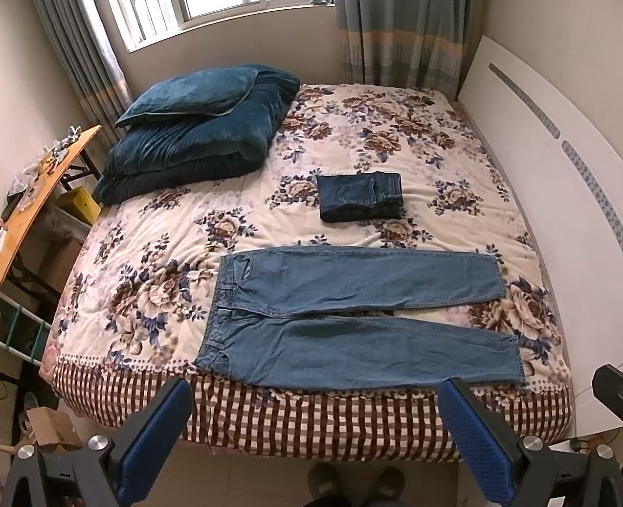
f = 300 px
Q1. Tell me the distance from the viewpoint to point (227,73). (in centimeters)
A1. 122.2 centimeters.

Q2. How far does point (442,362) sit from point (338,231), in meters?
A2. 0.484 meters.

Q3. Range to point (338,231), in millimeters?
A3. 896 millimeters.

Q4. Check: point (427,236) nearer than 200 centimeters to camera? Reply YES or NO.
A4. YES.

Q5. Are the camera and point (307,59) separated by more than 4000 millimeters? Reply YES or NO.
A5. NO.

